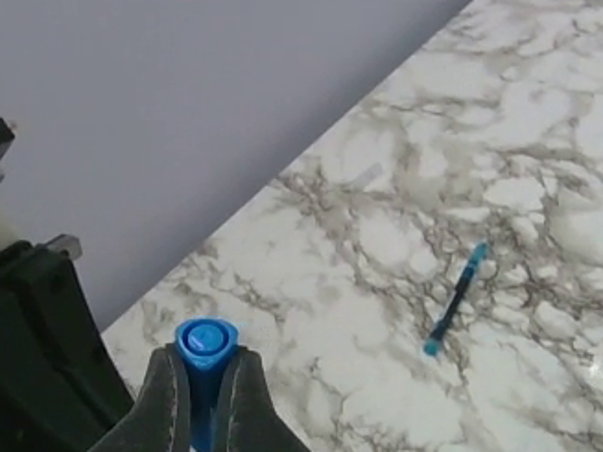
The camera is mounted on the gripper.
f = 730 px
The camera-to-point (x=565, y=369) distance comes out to 53.4 centimetres.
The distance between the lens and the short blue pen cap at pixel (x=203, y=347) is 13.0 centimetres.
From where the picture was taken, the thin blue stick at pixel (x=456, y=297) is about 61.4 centimetres away.
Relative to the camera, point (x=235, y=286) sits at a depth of 75.0 centimetres.
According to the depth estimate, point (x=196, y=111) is 79.9 centimetres from the camera.
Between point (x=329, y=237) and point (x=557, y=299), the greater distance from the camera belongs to point (x=329, y=237).
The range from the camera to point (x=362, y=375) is 60.6 centimetres.
